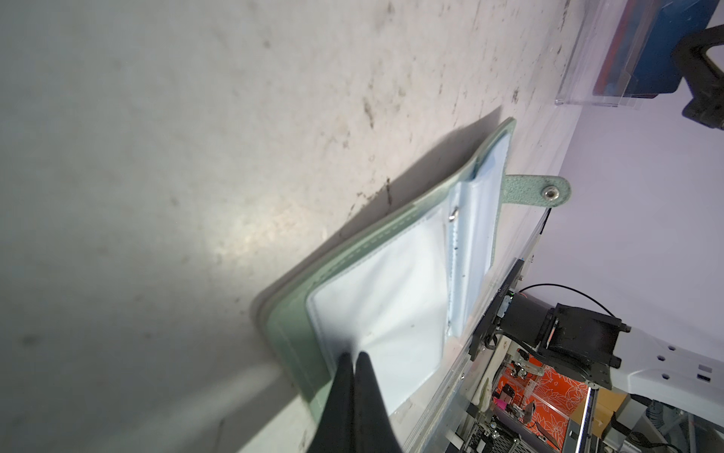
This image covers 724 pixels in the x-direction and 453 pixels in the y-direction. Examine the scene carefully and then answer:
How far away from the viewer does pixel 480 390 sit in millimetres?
561

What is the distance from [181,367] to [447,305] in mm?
134

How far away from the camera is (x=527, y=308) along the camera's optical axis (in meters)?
0.418

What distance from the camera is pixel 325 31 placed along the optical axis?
0.048m

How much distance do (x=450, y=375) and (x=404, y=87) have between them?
0.343 meters

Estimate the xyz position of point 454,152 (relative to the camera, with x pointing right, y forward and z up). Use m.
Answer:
(0.042, 0.106, 0.028)

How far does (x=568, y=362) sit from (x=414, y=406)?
29.6 cm

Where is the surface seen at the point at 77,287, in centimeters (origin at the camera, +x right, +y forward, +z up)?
(-3.9, 3.5, -0.8)

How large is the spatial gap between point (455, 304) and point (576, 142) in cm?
56.8

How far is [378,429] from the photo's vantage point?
0.061 m

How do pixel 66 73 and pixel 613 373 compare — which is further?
pixel 613 373

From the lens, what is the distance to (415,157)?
0.085m

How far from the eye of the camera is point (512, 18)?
0.350 ft

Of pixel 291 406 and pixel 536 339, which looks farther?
pixel 536 339

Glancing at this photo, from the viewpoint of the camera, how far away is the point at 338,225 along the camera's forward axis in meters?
0.070

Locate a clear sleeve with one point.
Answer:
(392, 305)

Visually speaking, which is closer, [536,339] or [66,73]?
[66,73]

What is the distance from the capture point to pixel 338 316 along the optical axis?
79 mm
